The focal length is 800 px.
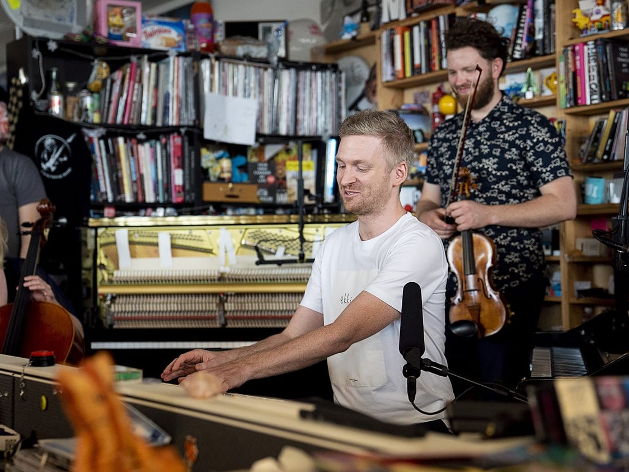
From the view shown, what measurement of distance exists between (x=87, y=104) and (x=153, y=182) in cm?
64

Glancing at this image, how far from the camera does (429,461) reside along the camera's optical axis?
82 centimetres

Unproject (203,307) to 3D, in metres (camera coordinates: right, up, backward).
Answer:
(-0.52, -0.34, -3.80)

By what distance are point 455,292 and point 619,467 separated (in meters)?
1.97

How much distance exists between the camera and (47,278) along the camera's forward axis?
3087mm

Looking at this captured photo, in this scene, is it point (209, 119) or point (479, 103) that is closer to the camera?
point (479, 103)

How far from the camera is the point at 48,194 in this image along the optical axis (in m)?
4.90

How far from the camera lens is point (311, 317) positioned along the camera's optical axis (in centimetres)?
232

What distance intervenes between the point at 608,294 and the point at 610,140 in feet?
2.82

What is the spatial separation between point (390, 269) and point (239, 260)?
6.37ft

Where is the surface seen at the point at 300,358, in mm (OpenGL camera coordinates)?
(-32, -275, -1805)

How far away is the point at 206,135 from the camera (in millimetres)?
5180

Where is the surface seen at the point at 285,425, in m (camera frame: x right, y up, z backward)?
(-0.04, -0.24, -1.03)

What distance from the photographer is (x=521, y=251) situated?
2.88 m

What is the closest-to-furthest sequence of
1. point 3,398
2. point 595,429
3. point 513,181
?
1. point 595,429
2. point 3,398
3. point 513,181

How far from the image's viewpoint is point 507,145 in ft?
9.61

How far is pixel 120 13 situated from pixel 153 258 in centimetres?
206

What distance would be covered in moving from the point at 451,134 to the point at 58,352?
5.41 feet

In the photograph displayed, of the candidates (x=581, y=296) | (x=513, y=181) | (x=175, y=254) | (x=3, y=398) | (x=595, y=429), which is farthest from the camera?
(x=581, y=296)

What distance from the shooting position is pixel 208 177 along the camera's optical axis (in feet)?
17.9

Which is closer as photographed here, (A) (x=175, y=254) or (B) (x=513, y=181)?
(B) (x=513, y=181)

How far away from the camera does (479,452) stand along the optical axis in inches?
33.1

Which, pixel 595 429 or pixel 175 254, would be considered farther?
pixel 175 254
